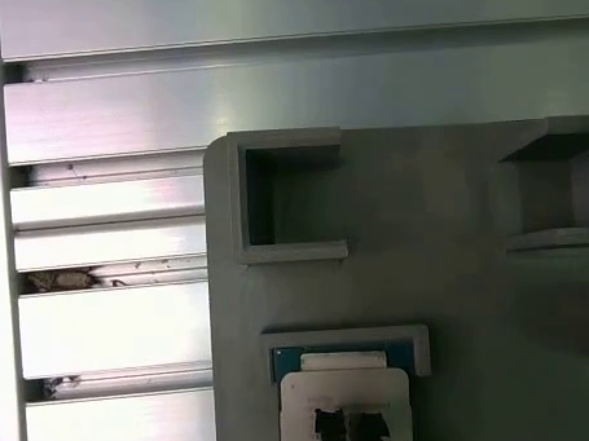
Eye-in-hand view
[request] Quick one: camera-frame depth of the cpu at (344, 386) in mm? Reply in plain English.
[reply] That's 166 millimeters.
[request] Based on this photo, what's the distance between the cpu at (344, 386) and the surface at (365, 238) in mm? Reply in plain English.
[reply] It comes to 52 millimeters.
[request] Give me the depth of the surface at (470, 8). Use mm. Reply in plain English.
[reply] It's 196 millimeters away.
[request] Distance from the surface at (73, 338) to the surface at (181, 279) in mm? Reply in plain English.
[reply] About 45 millimeters.
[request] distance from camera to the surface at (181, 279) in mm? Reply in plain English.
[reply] Roughly 192 millimeters from the viewpoint.
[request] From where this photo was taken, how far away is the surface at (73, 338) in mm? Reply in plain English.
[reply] Depth: 191 millimeters.
